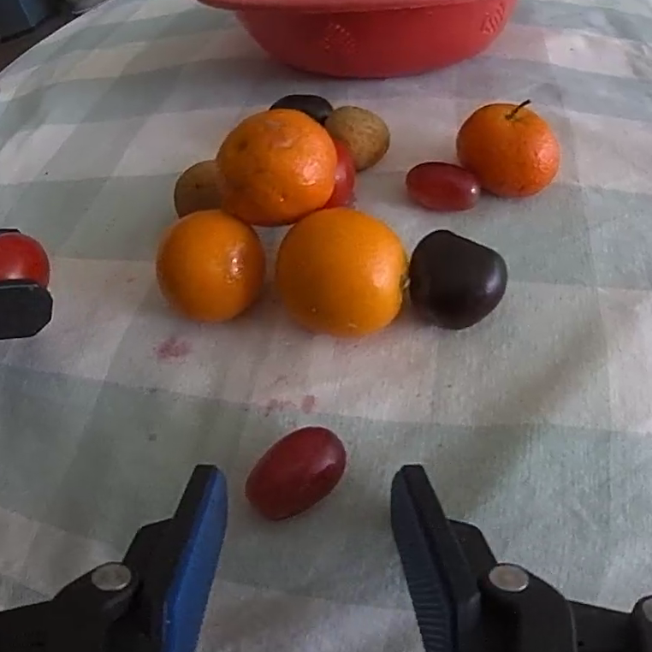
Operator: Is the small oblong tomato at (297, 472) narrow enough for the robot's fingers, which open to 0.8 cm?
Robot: no
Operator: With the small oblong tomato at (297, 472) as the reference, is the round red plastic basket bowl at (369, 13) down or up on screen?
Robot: up
